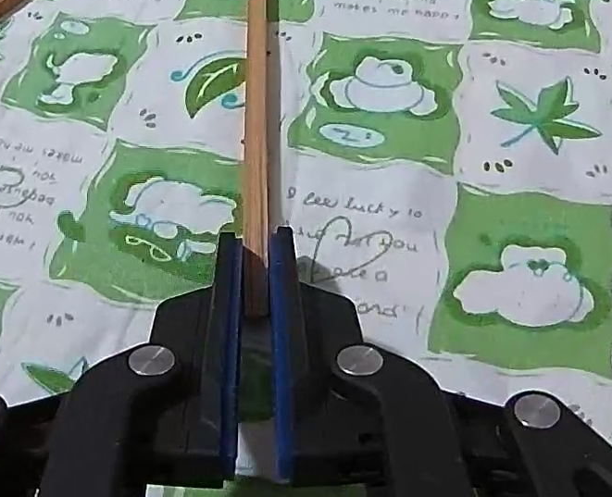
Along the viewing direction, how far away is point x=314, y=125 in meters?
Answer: 0.147m
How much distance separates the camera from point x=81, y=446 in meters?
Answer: 0.063m
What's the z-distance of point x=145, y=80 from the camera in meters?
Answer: 0.157m
